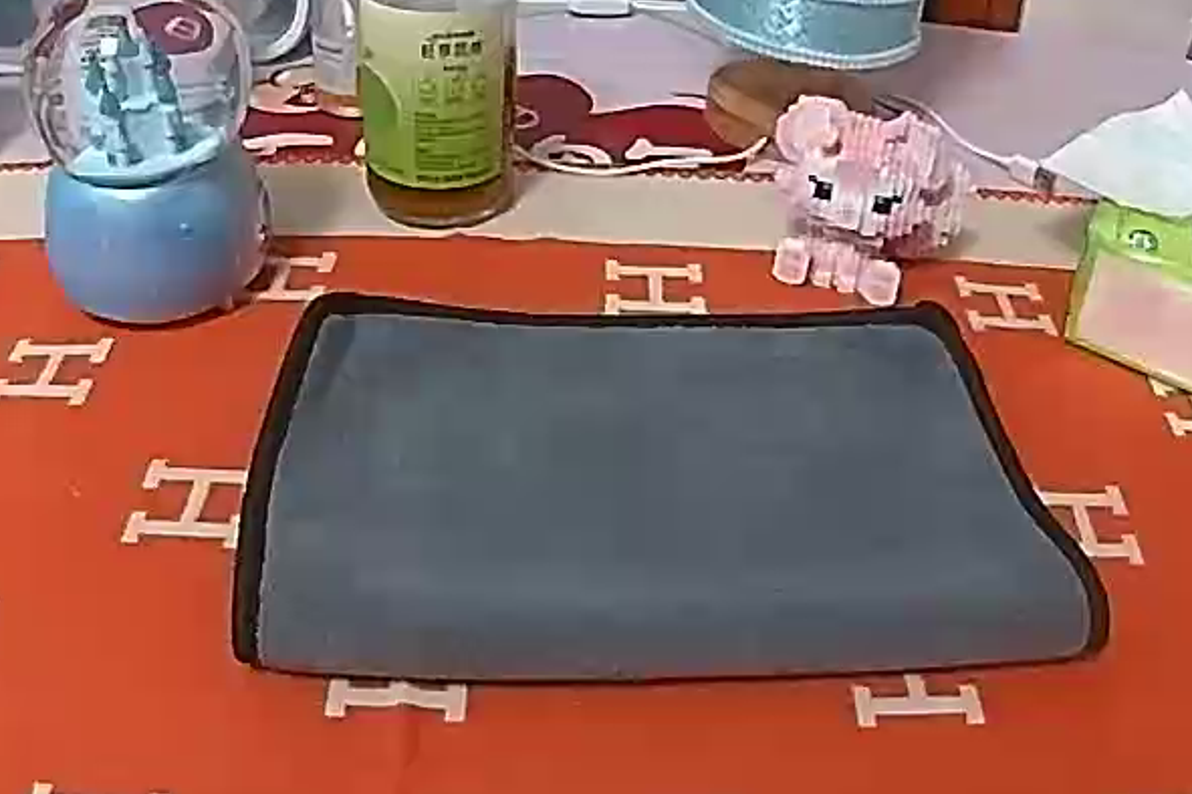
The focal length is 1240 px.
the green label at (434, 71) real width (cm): 7.0
